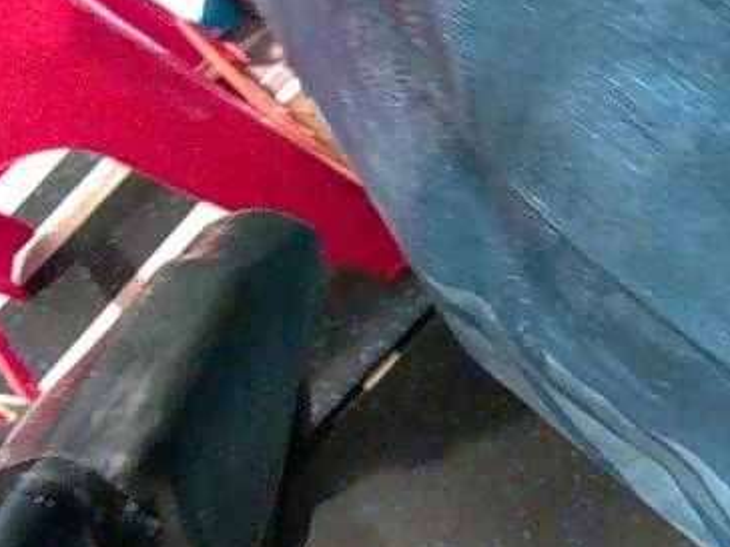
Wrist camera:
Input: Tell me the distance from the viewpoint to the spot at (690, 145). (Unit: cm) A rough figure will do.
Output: 15 centimeters.
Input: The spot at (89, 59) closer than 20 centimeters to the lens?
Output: No.
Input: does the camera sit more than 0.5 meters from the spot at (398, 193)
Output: No.
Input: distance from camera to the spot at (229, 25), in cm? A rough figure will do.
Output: 107 centimeters.
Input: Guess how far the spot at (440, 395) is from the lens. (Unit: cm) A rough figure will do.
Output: 72 centimeters.
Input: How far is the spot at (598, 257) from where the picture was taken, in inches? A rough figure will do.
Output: 8 inches.
